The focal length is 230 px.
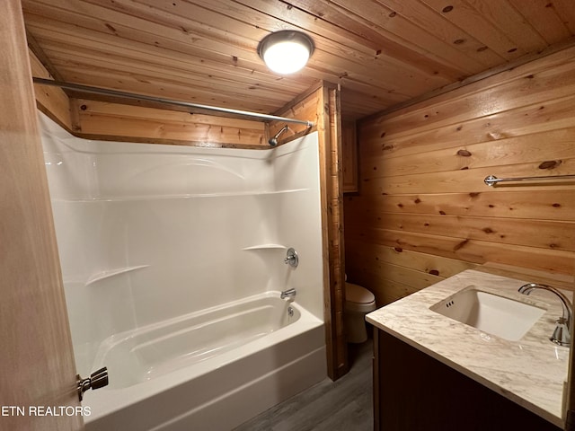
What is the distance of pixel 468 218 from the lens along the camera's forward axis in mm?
1648

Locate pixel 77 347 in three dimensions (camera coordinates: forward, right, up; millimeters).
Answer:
(1220, -1115, -705)

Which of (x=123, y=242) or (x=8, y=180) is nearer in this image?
(x=8, y=180)

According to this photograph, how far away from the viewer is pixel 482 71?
1.50 m

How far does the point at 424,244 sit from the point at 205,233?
1.90 meters

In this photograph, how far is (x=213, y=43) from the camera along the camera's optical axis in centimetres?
112

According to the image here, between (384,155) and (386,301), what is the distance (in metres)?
1.44

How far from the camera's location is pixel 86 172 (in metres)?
1.60

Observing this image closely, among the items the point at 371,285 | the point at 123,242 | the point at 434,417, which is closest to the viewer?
the point at 434,417

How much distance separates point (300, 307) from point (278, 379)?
0.54 meters

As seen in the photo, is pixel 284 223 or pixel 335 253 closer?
pixel 335 253

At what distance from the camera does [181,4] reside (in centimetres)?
89

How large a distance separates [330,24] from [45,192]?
3.96 ft

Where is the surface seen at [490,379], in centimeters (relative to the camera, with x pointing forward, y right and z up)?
(67, 59, -48)

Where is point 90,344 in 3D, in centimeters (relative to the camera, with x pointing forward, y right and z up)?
(138, -119, -78)

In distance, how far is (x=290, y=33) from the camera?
3.49ft

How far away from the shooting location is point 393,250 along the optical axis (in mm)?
2180

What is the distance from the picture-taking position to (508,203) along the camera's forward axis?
4.79 ft

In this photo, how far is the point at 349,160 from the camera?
2.44 meters

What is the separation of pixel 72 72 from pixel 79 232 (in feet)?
3.10

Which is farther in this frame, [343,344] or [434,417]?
[343,344]

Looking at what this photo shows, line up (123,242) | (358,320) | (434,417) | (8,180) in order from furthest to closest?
(358,320) > (123,242) > (434,417) > (8,180)

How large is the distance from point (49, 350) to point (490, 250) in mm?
2158
